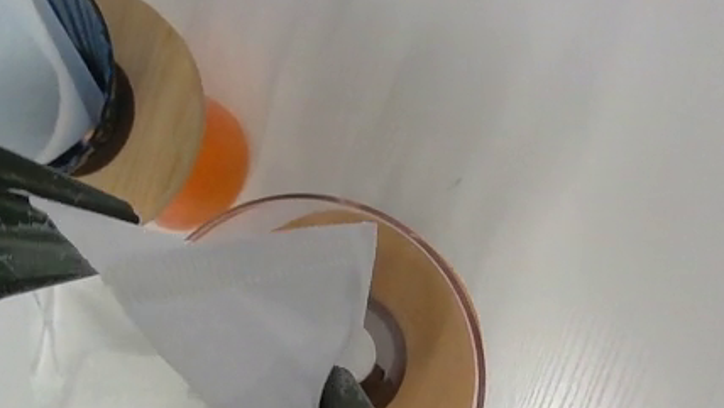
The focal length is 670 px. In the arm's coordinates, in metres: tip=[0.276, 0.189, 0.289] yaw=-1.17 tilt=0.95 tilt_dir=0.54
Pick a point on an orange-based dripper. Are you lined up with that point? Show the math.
Orange-based dripper: pixel (222, 165)
Spot straight below the gripper: (378, 350)
Offset right in the picture ≈ -0.101 m
Offset up in the picture ≈ 0.105 m
Picture right, in the arm's axes = (cos(yaw), sin(yaw)) = (cos(-1.17), sin(-1.17)) = (0.390, -0.921)
Picture up, in the arm's axes = (-sin(yaw), cos(yaw)) = (0.921, 0.390)
Move = offset right * picture right + offset up * picture up = -0.101 * (0.390, -0.921) + 0.105 * (0.921, 0.390) = (0.057, 0.134) m
Target = tip + move = (0.276, 0.189) + (0.057, 0.134) = (0.333, 0.323) m
Distance to move = sqrt(0.057^2 + 0.134^2) = 0.146 m
Lined up (within 0.02 m)? 0.146 >= 0.02, so no
